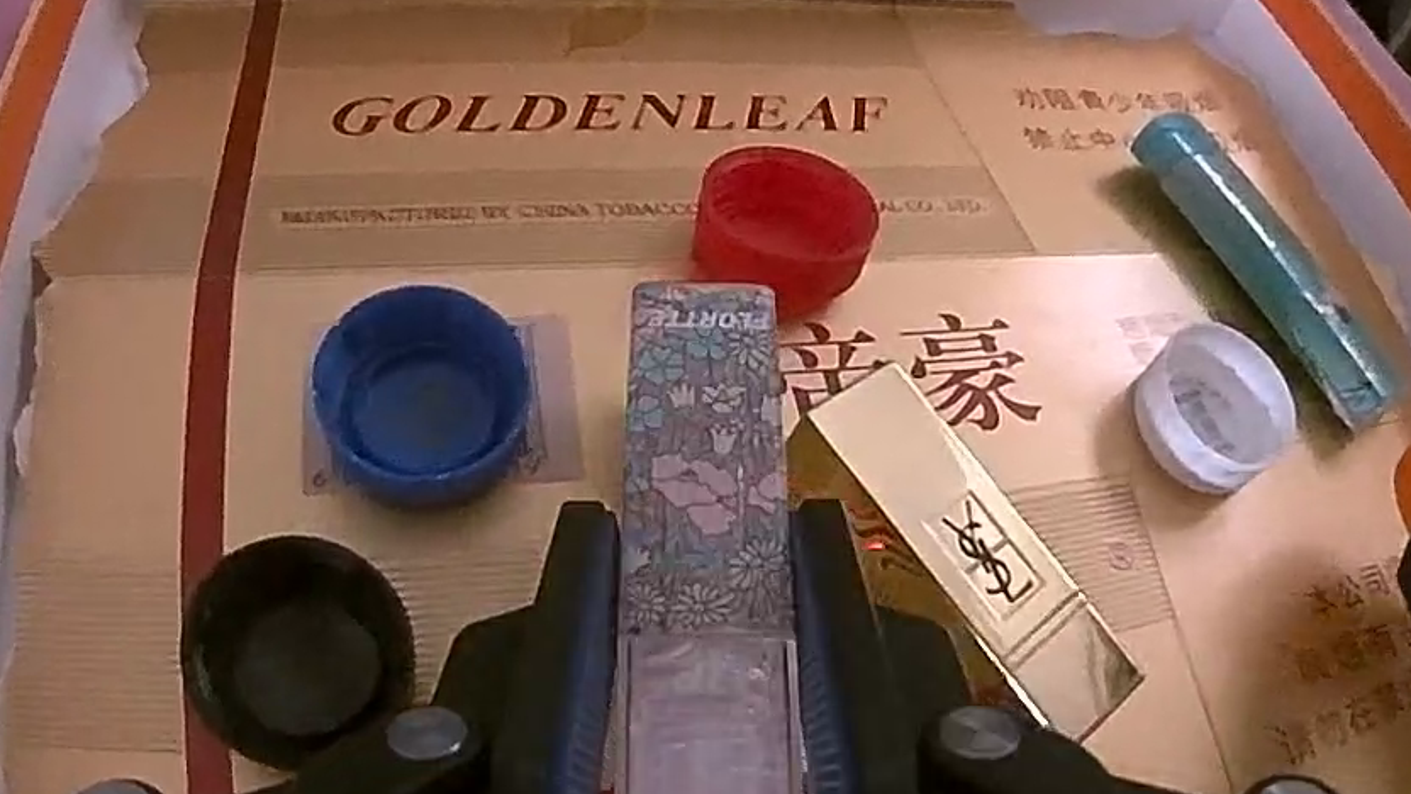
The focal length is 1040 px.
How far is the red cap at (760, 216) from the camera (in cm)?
16.9
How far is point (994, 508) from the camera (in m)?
0.14
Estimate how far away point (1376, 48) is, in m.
0.31
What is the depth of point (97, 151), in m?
0.17
